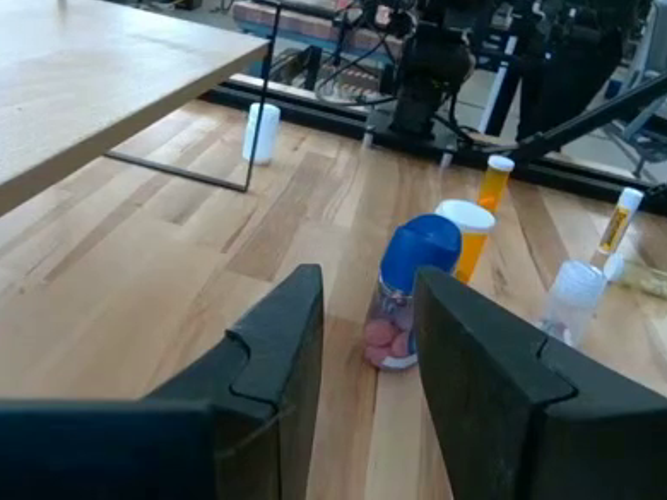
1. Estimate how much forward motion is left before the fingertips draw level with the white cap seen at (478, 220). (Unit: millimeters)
302 millimeters
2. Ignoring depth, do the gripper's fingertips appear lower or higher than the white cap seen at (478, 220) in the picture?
lower
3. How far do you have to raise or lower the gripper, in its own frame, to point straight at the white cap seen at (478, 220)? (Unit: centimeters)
10.8 centimeters down
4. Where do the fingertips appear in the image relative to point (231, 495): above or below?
above
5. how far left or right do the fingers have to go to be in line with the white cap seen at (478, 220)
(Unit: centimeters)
10.6 centimeters right
